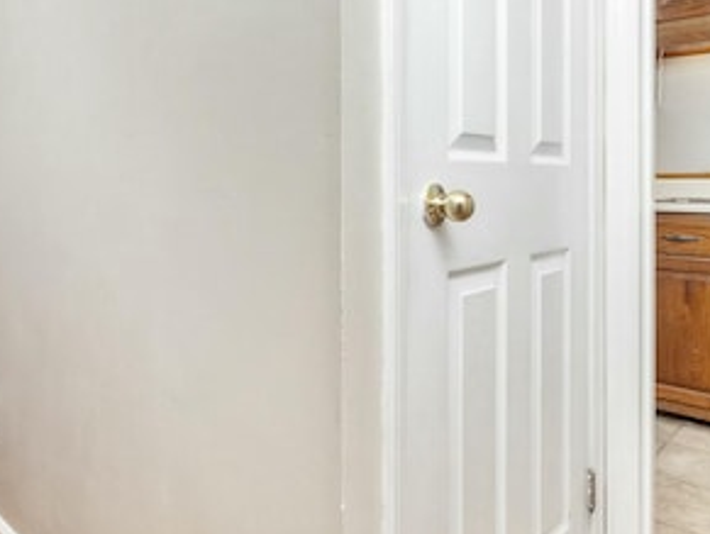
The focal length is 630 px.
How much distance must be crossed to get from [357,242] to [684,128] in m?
2.82

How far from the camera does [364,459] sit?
0.83m

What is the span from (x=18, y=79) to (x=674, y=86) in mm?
2883

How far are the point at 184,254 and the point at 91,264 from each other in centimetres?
34

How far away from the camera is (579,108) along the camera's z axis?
1308 mm

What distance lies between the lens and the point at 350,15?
0.76m

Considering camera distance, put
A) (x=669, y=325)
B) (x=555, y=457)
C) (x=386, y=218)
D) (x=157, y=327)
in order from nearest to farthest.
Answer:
(x=386, y=218) → (x=157, y=327) → (x=555, y=457) → (x=669, y=325)

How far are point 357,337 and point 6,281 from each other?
1.21 metres

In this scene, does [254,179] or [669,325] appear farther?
[669,325]

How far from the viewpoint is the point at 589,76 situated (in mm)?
1335

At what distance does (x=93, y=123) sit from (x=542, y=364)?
3.29 ft

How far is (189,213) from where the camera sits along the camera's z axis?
3.37 ft

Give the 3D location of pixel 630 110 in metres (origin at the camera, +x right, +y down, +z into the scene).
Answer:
(0.59, -0.34, 1.36)

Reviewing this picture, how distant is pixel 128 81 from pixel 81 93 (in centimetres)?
20

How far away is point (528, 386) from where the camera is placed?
119cm

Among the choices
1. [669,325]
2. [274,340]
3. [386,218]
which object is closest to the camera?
[386,218]

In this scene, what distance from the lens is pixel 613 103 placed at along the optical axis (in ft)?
4.47

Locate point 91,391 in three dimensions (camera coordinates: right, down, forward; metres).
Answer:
(-0.55, 0.25, 1.30)

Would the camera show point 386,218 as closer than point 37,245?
Yes

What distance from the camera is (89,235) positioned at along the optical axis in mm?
1266

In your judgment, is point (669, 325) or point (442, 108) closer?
point (442, 108)

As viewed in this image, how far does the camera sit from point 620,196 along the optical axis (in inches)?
54.9

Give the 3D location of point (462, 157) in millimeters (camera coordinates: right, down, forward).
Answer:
(157, -170, 936)
